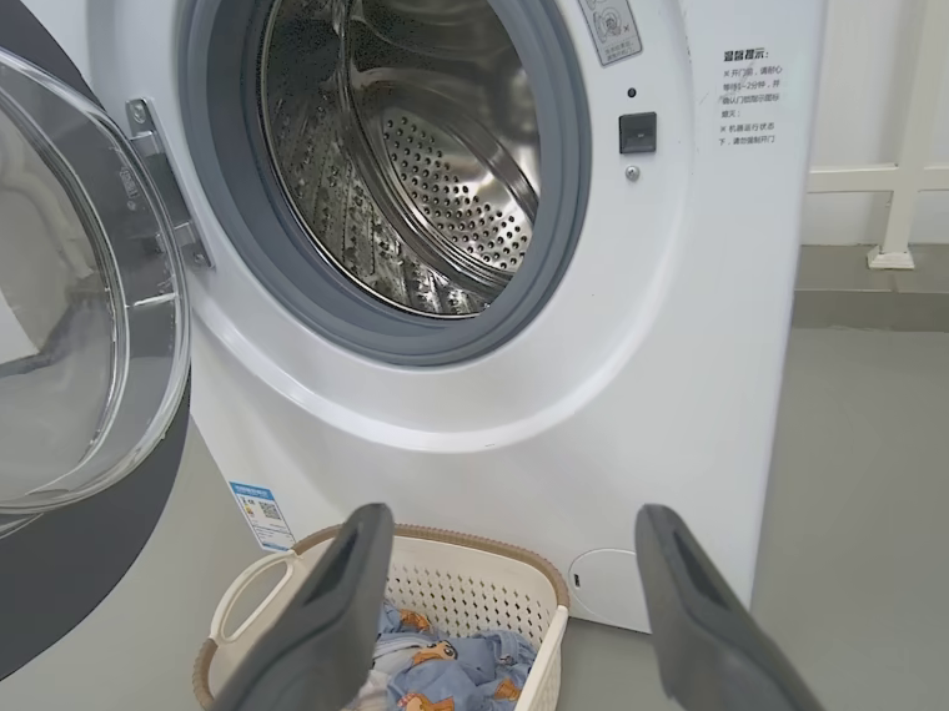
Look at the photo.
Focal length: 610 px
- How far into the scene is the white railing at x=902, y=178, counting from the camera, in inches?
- 37.5 in
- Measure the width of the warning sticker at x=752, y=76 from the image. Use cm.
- 3.1 cm
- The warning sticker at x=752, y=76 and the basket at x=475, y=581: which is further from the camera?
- the basket
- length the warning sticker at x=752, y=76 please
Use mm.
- 46 mm
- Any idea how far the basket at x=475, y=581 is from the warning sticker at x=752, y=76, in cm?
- 44.3 cm
